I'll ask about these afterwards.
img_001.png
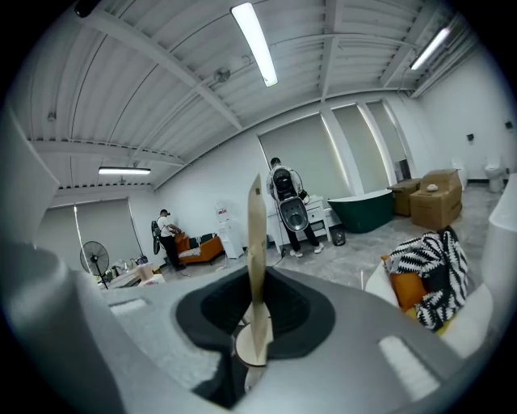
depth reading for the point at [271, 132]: 2.7 metres
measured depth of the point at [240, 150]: 2.9 metres
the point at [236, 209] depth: 3.0 metres
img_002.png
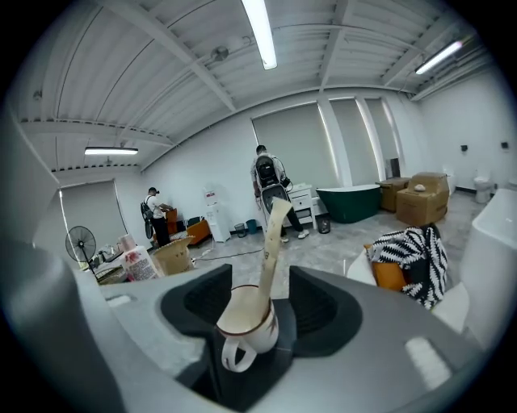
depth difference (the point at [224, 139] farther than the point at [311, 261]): 1.3 metres
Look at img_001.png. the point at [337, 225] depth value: 2.3 metres
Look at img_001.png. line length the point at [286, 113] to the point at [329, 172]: 1.7 metres
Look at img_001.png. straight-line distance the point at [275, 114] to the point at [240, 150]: 1.2 metres
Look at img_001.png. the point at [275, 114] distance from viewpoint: 2.3 metres
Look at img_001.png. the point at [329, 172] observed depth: 2.4 metres
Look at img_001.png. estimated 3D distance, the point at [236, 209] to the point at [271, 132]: 2.1 metres
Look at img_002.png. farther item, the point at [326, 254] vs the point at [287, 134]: The point at [287, 134]
